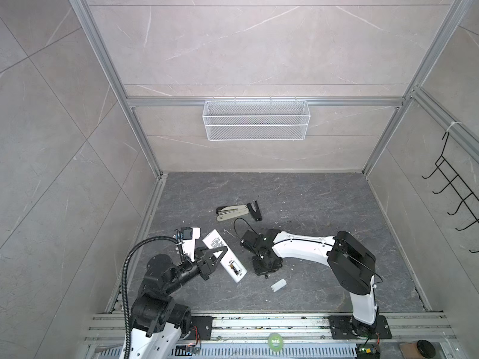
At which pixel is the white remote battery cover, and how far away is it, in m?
(279, 284), 0.847 m
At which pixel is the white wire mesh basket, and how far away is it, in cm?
(221, 123), 89.8 cm
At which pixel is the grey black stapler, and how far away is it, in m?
(224, 212), 1.036 m
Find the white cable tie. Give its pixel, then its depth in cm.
(453, 123), 70.9 cm
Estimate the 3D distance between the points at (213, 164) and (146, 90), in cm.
47.0
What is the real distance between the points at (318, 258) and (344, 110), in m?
0.734
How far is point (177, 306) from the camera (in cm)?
67.8
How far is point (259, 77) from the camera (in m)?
0.868
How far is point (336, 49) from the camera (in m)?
0.793
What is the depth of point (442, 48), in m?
0.773
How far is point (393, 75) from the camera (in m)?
0.869
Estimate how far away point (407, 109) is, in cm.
94.5
